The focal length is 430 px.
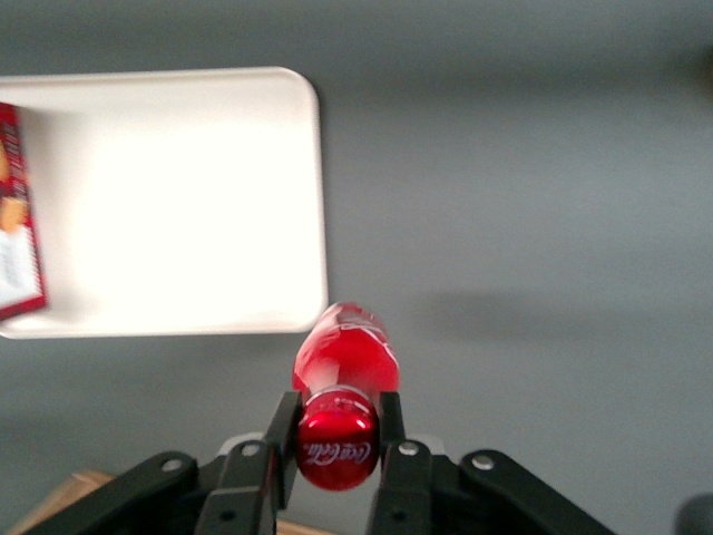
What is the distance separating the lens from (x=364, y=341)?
0.595 ft

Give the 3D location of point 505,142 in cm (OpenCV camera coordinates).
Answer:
(14.4, -12.7, 43.0)

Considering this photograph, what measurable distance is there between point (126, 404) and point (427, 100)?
464 mm

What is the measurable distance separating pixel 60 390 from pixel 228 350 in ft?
0.657

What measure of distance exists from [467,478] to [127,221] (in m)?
0.448

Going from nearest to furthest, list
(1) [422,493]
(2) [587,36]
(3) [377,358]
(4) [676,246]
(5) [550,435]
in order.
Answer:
(1) [422,493]
(3) [377,358]
(2) [587,36]
(4) [676,246]
(5) [550,435]

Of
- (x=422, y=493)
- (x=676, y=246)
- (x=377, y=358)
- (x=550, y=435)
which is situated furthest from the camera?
(x=550, y=435)

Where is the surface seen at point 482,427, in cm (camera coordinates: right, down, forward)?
(13.8, 18.1, 48.5)

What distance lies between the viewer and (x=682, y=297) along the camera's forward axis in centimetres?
45.8

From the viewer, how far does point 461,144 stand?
43.1cm

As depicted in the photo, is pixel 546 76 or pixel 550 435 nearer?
pixel 546 76

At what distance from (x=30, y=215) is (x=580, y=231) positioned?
57.1 centimetres

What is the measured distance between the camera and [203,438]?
1.603 ft

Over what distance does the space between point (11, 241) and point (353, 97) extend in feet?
1.192

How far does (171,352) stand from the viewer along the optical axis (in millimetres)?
470

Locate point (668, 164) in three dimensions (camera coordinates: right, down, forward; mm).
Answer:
(313, -106, 433)

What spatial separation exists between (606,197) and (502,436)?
0.284 metres

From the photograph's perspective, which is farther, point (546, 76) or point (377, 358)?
point (546, 76)

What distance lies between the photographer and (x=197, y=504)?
8.1 cm

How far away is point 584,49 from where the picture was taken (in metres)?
0.414

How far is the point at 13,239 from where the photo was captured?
418 mm

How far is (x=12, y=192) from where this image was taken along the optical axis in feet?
1.370

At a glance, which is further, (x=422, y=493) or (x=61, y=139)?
(x=61, y=139)
